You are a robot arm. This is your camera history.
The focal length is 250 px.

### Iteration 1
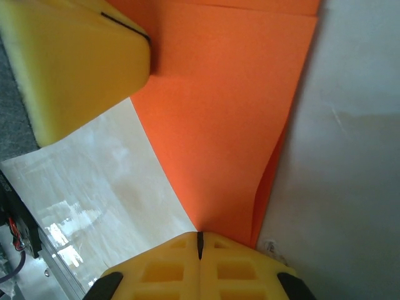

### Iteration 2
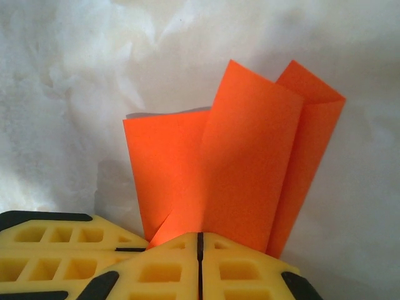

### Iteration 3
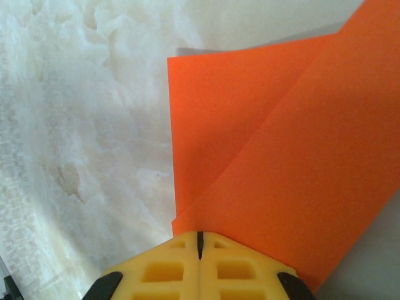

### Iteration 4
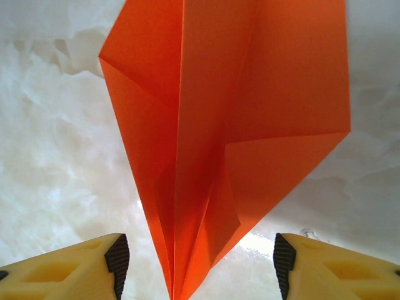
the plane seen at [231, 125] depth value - 0.118 meters
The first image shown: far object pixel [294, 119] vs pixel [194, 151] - pixel [194, 151]
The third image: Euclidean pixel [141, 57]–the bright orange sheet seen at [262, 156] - 0.065 meters
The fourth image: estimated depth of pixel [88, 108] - 0.149 meters
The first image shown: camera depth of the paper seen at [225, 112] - 0.071 meters
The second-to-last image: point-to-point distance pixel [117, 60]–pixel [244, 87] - 0.069 meters
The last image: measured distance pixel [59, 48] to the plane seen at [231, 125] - 0.119 meters
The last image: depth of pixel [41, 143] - 0.166 meters
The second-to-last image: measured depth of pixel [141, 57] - 0.101 meters
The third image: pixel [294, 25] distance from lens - 0.061 meters
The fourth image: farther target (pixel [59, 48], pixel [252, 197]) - pixel [59, 48]
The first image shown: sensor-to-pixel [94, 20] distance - 0.062 meters
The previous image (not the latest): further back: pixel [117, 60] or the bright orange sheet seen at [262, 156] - pixel [117, 60]
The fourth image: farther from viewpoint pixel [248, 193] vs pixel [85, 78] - pixel [85, 78]
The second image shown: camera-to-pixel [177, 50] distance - 0.083 meters
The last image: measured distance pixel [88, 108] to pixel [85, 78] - 0.018 meters
